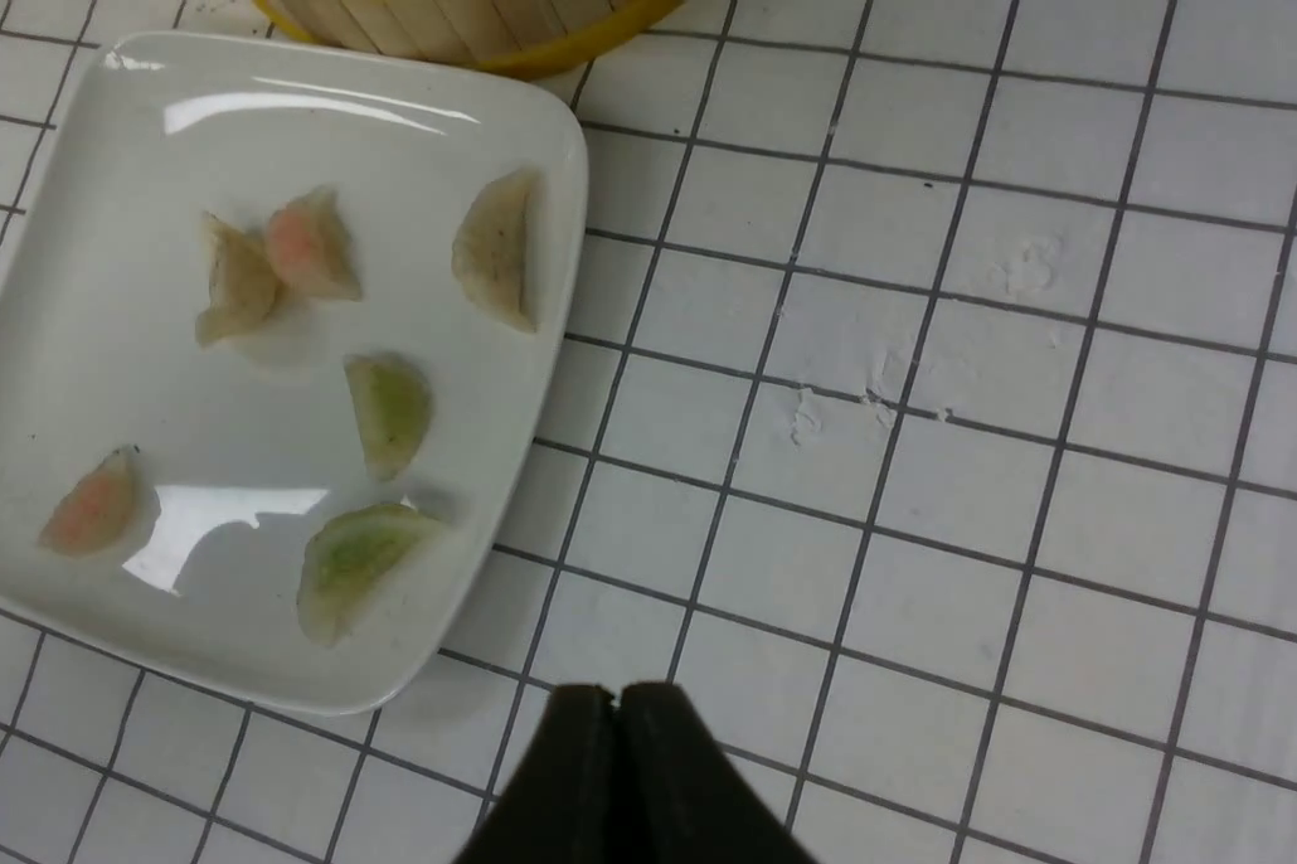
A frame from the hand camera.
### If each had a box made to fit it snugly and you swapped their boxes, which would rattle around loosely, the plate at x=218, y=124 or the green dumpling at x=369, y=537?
the green dumpling

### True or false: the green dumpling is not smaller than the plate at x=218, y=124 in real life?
false

